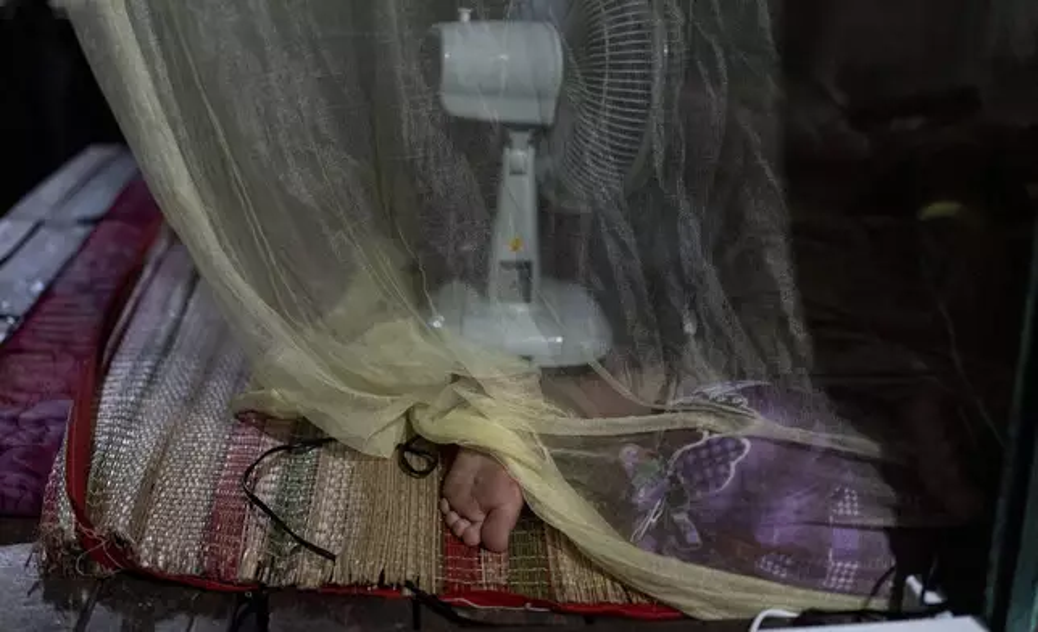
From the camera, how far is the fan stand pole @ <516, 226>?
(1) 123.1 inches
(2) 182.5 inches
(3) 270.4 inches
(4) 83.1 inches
(4) 83.1 inches
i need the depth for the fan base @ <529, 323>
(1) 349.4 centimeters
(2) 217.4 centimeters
(2) 217.4 centimeters
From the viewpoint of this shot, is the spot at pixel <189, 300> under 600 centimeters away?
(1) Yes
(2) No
(1) Yes
